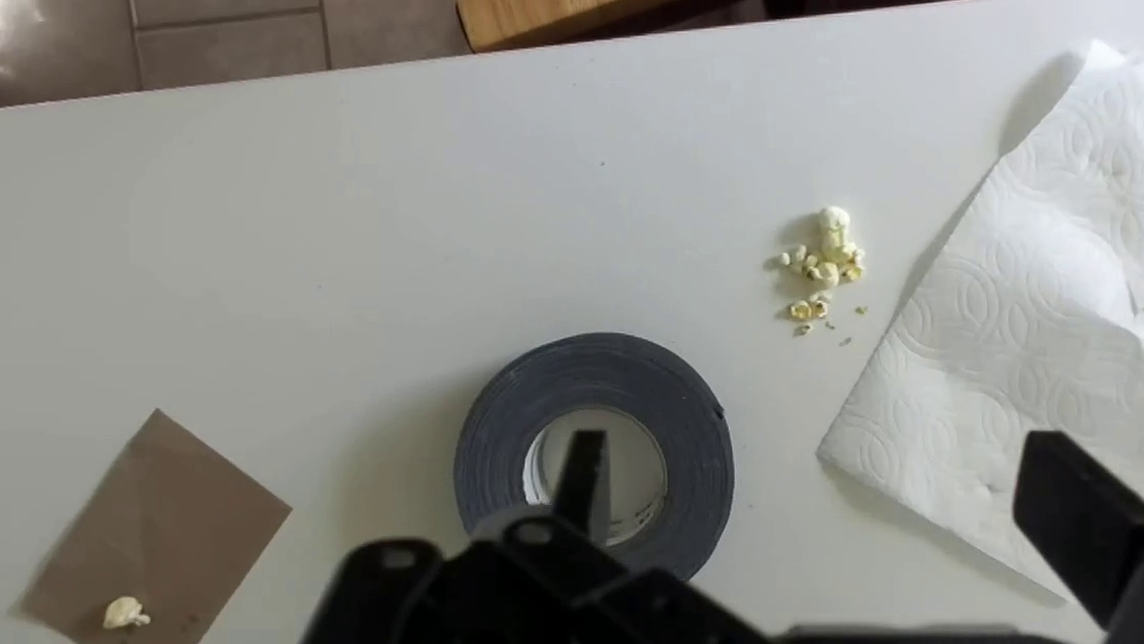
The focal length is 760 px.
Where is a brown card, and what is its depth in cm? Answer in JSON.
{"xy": [168, 529], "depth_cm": 48.5}
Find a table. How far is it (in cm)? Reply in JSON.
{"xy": [308, 226], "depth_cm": 45.6}
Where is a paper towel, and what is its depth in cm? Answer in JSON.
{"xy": [1035, 298], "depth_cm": 42.3}
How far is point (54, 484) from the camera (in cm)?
48.6
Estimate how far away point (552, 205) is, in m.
0.444
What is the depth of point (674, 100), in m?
0.432
